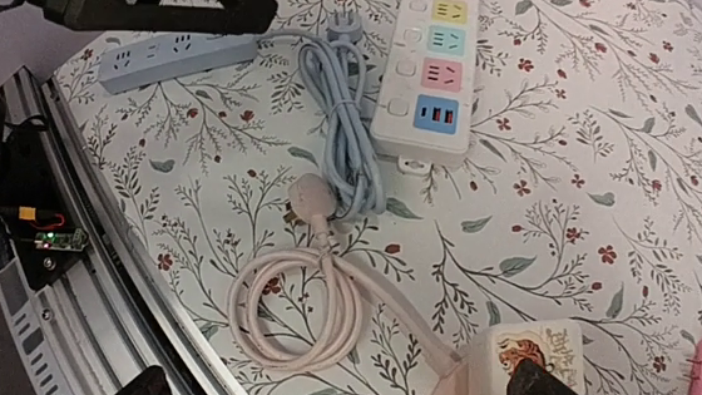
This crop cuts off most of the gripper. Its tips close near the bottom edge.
How far ahead of the fingertips, along the approach axis, is the white cube socket near <490, 380> in m? 0.068 m
how far forward must the claw go to be level with the pale pink plug near <310, 196>
[m] 0.209 m
How much left-right adjustment before the fingers are lined up with the pale pink plug near <310, 196> in m? 0.017 m to the left
